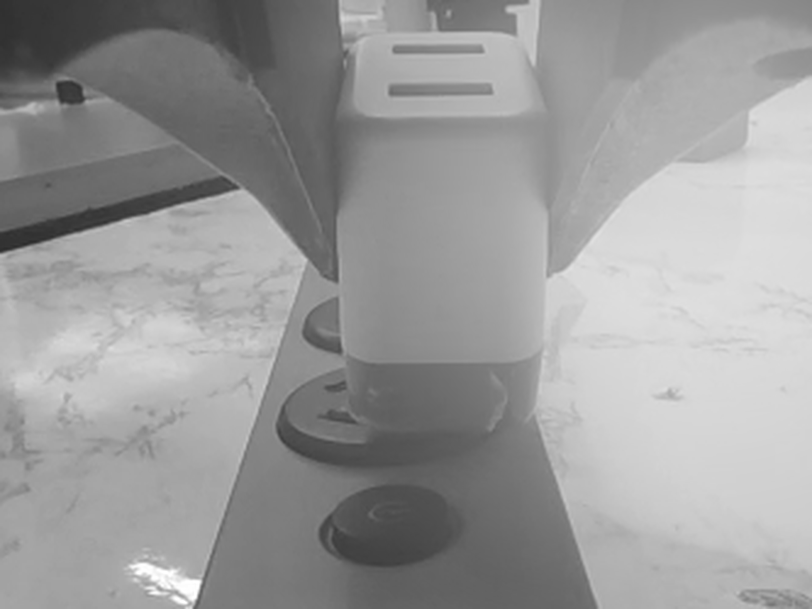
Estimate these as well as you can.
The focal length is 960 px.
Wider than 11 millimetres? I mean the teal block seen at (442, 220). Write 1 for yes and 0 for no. 1
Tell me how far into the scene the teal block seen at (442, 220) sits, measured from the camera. approximately 119 millimetres
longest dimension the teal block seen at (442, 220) approximately 56 millimetres
